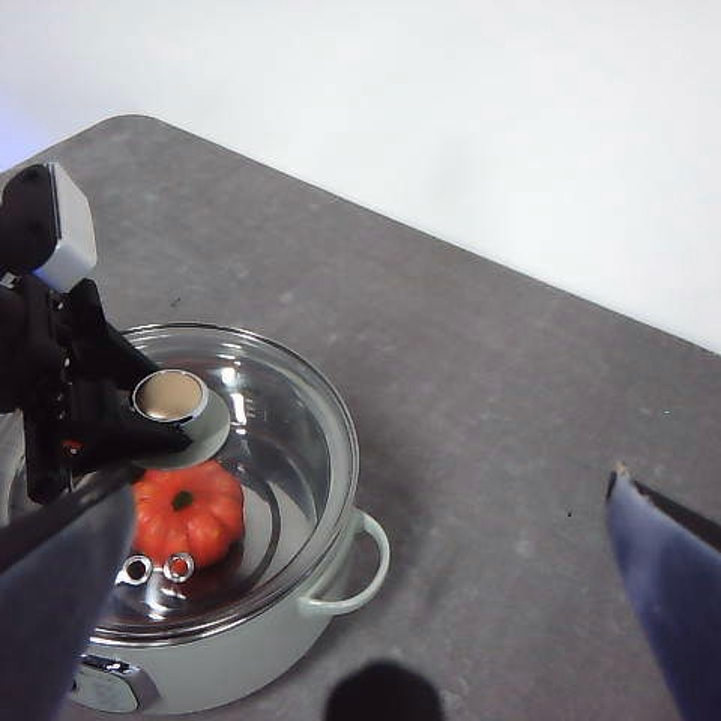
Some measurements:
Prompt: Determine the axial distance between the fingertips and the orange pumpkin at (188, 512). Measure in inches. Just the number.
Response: 10.4

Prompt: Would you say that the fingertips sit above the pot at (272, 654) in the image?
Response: yes

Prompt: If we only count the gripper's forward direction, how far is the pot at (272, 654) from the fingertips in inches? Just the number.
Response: 8.4

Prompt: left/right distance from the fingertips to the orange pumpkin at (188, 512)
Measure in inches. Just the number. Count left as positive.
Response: 4.7

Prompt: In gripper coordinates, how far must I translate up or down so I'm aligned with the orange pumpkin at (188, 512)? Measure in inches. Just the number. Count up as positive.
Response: -7.3

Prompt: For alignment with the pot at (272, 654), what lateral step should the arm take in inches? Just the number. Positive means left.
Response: 2.4

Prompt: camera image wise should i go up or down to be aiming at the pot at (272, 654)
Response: down

